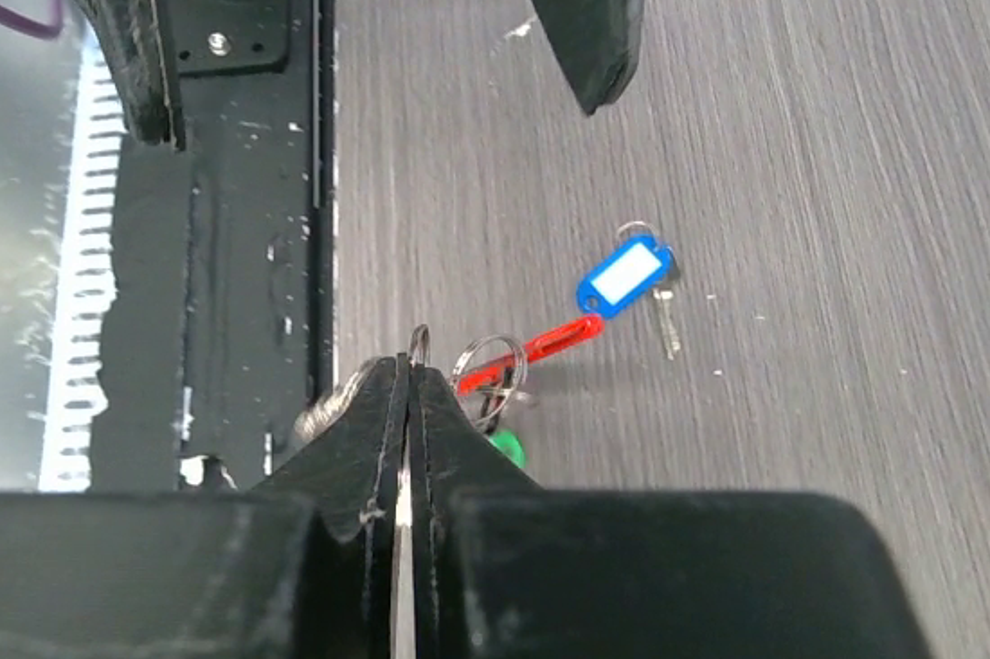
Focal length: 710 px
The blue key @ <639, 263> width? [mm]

22 millimetres

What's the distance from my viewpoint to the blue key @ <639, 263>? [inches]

12.6 inches

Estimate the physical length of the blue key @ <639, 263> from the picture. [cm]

4.6 centimetres

